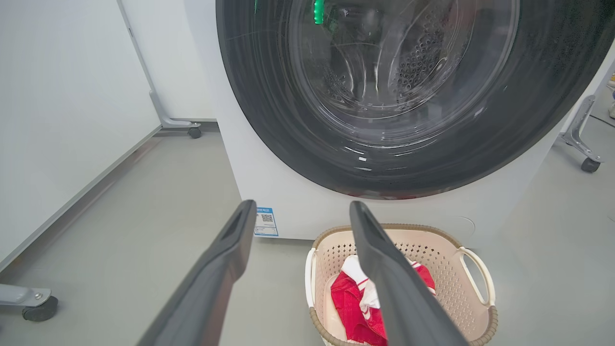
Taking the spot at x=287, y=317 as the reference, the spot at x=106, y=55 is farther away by 26.4cm.
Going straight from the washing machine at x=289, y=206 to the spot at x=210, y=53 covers 32.7cm.
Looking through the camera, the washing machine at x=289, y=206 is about 51.6cm away.
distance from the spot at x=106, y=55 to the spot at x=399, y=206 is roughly 99.2cm
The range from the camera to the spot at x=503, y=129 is 31.6cm.
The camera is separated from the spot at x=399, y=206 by 47.5cm.
